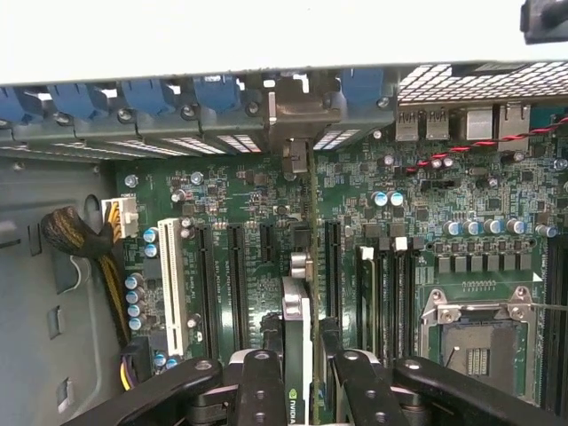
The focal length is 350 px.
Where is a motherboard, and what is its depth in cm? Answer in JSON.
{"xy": [432, 237], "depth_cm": 22.1}
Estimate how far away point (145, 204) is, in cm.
22.0
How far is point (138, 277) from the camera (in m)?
0.221
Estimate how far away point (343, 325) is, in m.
0.227
